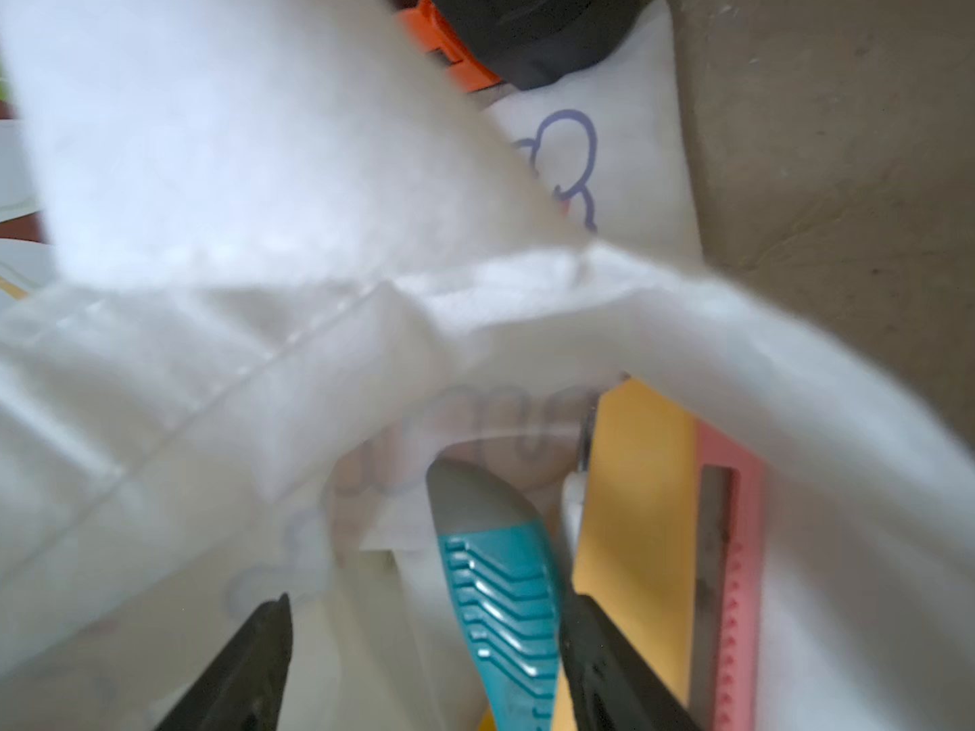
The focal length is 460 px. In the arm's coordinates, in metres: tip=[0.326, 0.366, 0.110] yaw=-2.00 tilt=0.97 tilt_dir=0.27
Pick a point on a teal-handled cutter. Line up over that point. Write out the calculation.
Teal-handled cutter: pixel (504, 596)
Spot straight below the gripper: (535, 590)
Error right in the picture ≈ -0.009 m
Error up in the picture ≈ -0.002 m
Picture right, in the arm's axes = (cos(yaw), sin(yaw)) = (cos(-2.00), sin(-2.00)) = (-0.416, -0.909)
Picture up, in the arm's axes = (-sin(yaw), cos(yaw)) = (0.909, -0.416)
Move = error right × picture right + error up × picture up = -0.009 × (-0.416, -0.909) + (-0.002) × (0.909, -0.416) = (0.002, 0.009) m
New position = tip + move = (0.326, 0.366) + (0.002, 0.009) = (0.328, 0.375) m
Distance to move = √(0.002² + 0.009²) = 0.009 m
Already lined up (within 0.02 m)? 0.009 < 0.02, so yes
